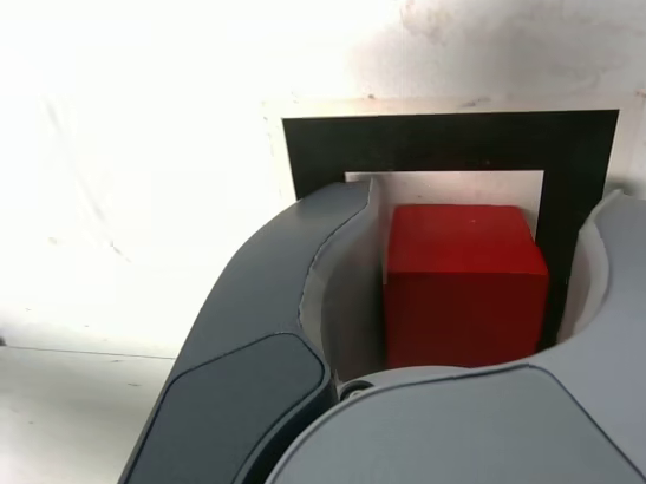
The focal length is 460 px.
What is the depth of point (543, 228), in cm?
14.9
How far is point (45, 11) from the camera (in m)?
0.134
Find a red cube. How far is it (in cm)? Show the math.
Position in the image: (463, 281)
Opposite edges: (384, 286), (547, 286)
Span in the image = 547 − 384 = 163 px
True span ≈ 4.1 cm
Distance from the camera = focal length × true span ÷ span in the image = 460 × 4.1 ÷ 163 = 11.6 cm
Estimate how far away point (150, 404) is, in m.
0.232
